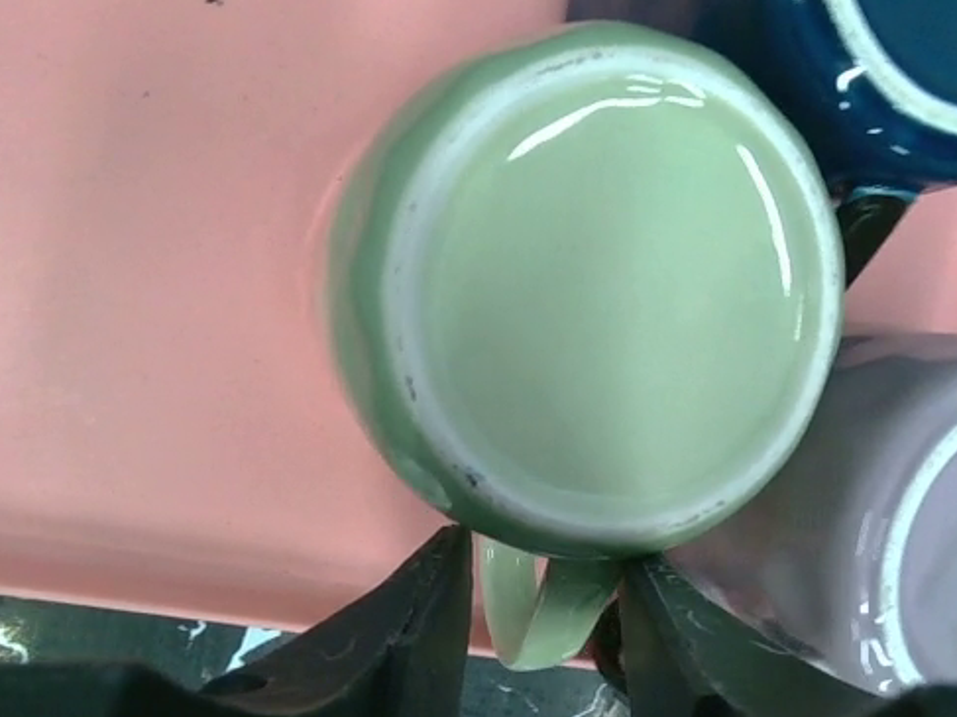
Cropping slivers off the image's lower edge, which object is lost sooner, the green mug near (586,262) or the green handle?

the green handle

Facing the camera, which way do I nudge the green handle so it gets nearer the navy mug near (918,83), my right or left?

left

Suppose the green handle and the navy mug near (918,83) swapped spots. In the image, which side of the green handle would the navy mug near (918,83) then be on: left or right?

left

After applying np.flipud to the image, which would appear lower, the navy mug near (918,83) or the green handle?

the navy mug

